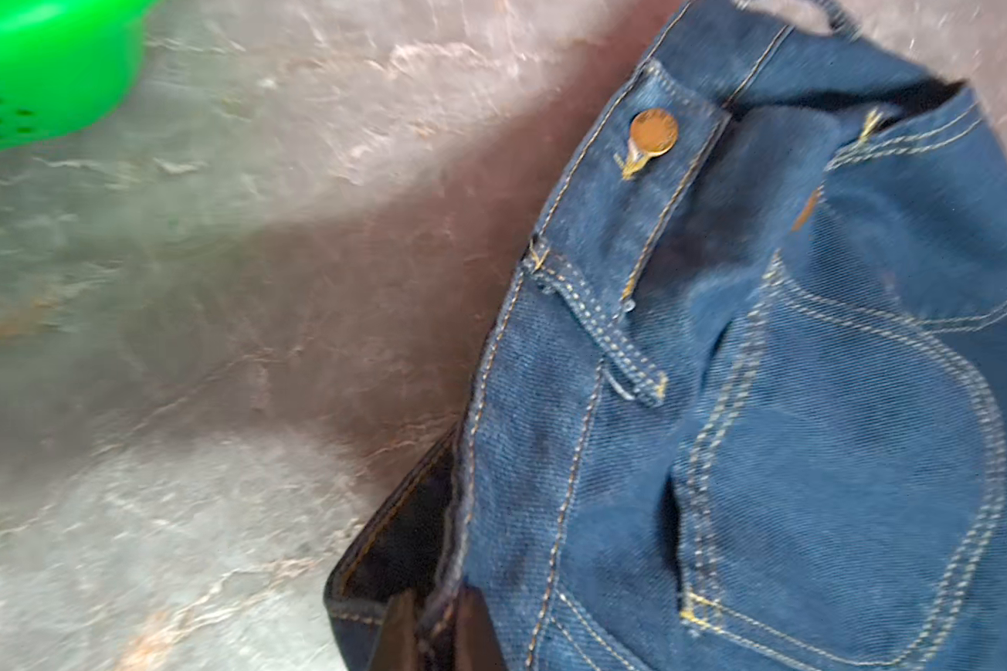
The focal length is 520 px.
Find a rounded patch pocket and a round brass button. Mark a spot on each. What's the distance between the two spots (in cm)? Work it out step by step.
Rounded patch pocket: at (836, 475), depth ≈ 18.8 cm
Round brass button: at (652, 131), depth ≈ 20.0 cm
Difference in the image plane ≈ 13.5 cm
Depth difference = 20.0 - 18.8 = 1.2 cm
Straight-line distance = sqrt(difference in the image plane^2 + depth difference^2) = sqrt(13.5^2 + 1.2^2) = 13.6 cm
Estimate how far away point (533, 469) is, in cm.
14.6
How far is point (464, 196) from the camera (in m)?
0.204
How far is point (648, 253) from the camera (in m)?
0.185
